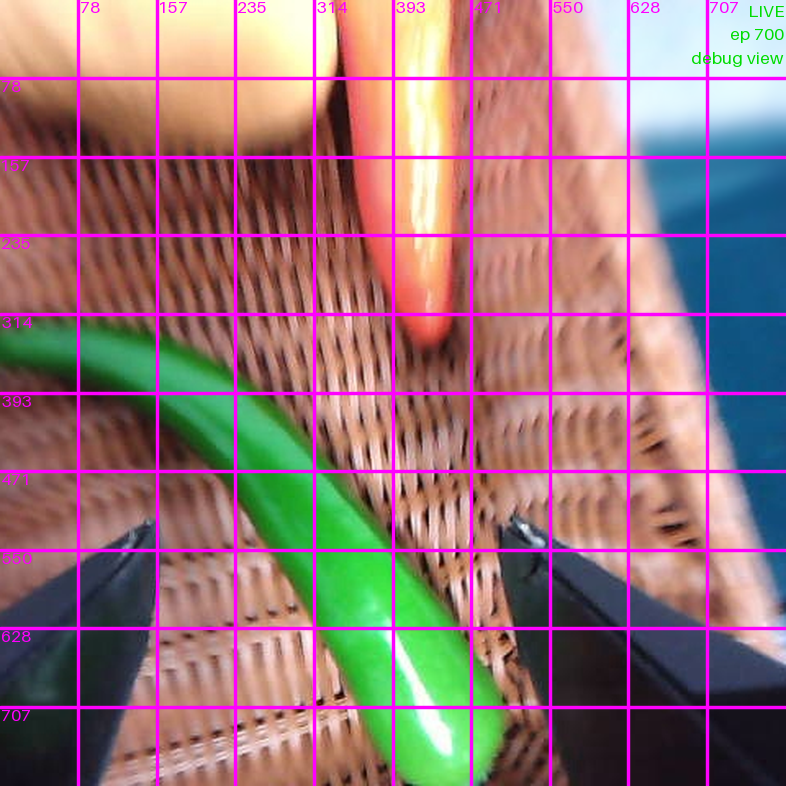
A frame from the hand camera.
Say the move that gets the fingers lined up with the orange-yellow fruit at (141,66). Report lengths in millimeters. left 44, then up 81
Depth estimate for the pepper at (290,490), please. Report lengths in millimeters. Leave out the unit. 170
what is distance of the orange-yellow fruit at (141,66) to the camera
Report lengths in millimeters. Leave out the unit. 166
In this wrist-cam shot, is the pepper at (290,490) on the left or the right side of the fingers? left
